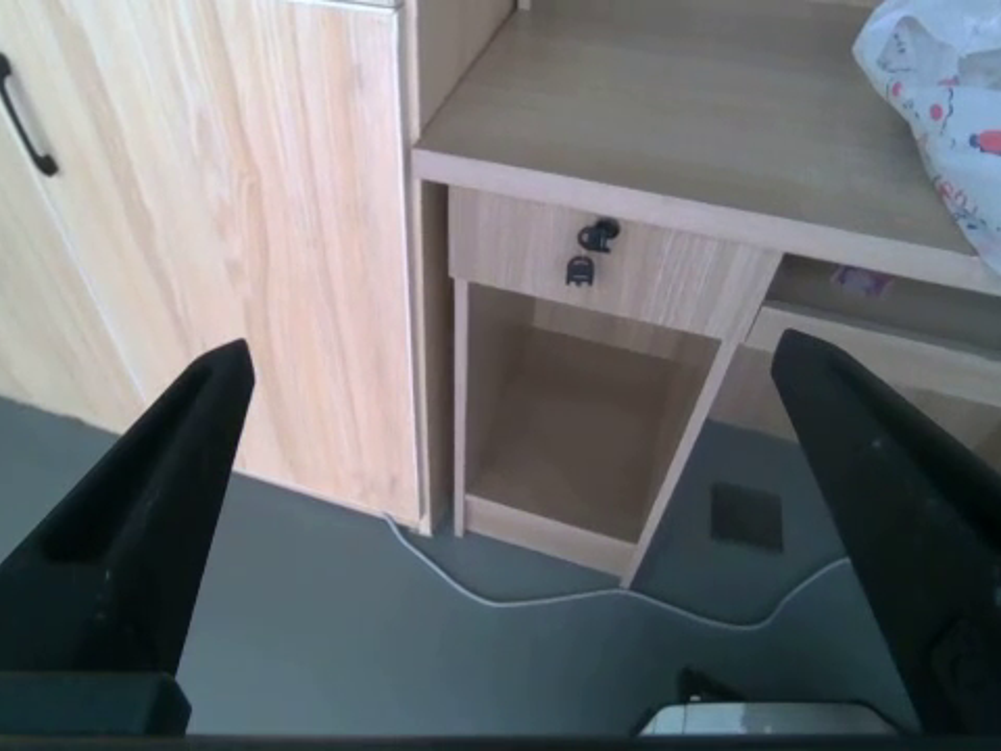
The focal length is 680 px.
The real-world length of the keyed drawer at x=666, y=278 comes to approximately 28 centimetres.
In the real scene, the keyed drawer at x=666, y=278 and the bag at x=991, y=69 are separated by 30 centimetres, point to point.
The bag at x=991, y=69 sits 54 centimetres from the camera.
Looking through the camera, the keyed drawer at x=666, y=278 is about 59 centimetres away.
